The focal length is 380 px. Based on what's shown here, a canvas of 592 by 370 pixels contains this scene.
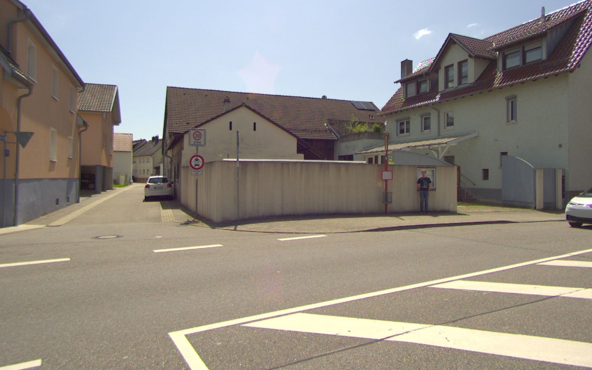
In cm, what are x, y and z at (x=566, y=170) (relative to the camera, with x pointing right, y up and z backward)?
(1388, 72, -2020)

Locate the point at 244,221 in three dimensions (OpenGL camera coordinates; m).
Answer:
(-1.65, -1.11, -11.95)

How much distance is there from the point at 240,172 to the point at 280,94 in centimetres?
2892

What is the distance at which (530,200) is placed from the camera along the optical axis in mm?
19439

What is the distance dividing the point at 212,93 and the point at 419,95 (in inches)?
772

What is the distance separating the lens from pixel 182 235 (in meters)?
9.55

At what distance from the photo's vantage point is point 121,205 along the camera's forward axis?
19307mm

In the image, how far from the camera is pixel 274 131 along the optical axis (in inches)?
893

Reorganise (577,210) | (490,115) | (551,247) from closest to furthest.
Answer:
(551,247)
(577,210)
(490,115)

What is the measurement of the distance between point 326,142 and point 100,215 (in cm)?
2475

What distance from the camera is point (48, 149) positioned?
56.8 ft

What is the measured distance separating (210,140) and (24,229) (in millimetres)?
11441

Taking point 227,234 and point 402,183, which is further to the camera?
point 402,183

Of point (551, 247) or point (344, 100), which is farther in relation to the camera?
point (344, 100)

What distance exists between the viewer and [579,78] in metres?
20.5

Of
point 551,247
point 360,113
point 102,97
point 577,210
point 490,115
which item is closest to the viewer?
point 551,247

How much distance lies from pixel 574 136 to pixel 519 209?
5688 millimetres

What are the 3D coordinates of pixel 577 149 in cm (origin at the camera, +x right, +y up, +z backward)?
(1479, 179, -2058)

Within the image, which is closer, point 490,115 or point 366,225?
point 366,225

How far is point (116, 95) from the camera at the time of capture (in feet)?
124

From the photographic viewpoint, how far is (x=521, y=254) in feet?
24.2

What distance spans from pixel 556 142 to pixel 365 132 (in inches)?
543

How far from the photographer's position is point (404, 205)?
15994 mm
